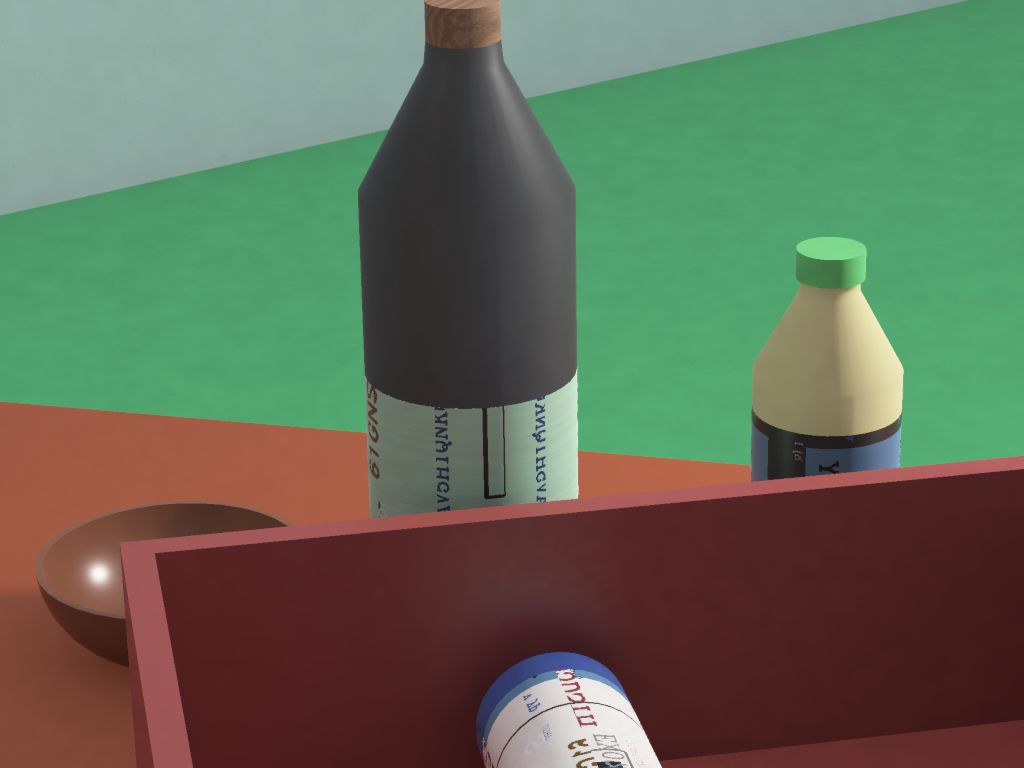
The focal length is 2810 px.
Determine whether the bottle at (468, 287) is positioned at a distance of less than 100 inches from the camera. Return a boolean. Answer: True
Can you tell how far pixel (924, 706) is from the camera (inches)? Answer: 46.5
If you measured straight from pixel (352, 714) to the bottle at (468, 287) with a ruler, what would you get (inches)? Answer: 7.0
So which is further, pixel (260, 281) or pixel (870, 83)? Answer: pixel (870, 83)
camera to pixel (515, 157) distance pls
Answer in inches. Answer: 43.4
i need the depth for pixel (196, 697)
Answer in inches. Answer: 43.8
Estimate the distance from the camera to pixel (352, 714). Answer in inches. Answer: 44.5
